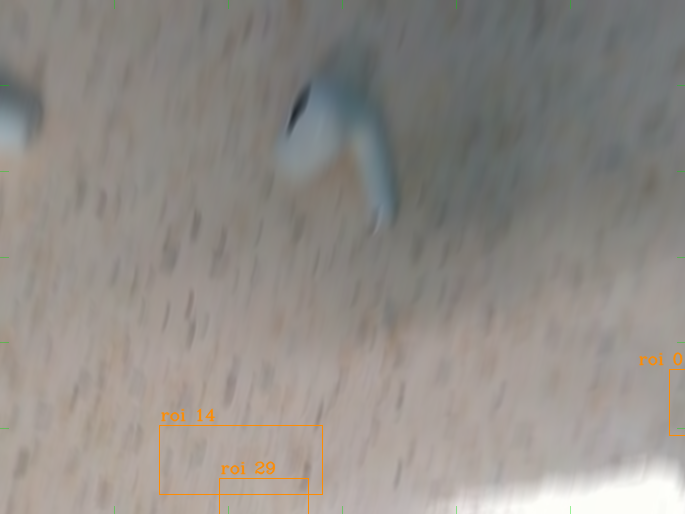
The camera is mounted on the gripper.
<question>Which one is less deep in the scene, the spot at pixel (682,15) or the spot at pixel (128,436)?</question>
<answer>spot at pixel (682,15)</answer>
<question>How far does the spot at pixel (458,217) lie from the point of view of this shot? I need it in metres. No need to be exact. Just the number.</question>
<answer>0.15</answer>
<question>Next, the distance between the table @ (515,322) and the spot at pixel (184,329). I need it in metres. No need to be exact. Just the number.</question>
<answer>0.08</answer>
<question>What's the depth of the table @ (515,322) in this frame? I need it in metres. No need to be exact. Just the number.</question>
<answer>0.16</answer>
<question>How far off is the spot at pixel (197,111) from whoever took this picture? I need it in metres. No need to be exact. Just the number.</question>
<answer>0.16</answer>
